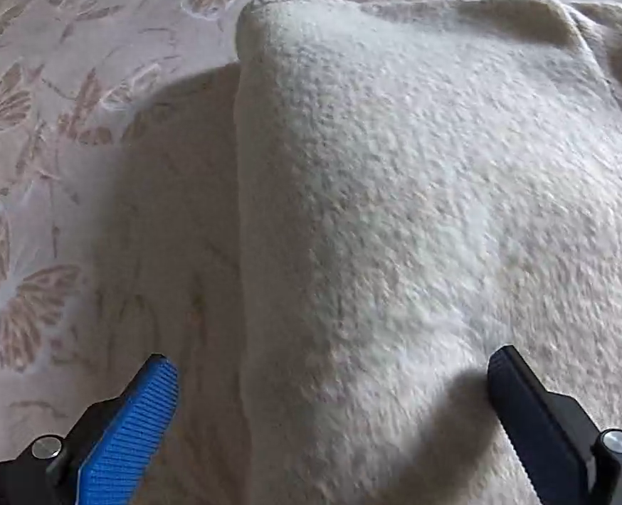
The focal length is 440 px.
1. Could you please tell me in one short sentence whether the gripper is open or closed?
The gripper is open.
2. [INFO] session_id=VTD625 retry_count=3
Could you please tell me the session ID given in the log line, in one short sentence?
The session ID is VTD625.
3. what is distance of the cream knitted garment seen at (460, 226) to the camera
12.6 cm
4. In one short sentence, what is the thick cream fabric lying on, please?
The thick cream fabric is lying on a pale cloth with a floral pattern.
5. How far off is the surface at (167, 205) from whoever took this picture?
22.0 cm
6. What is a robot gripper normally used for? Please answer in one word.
Grasping
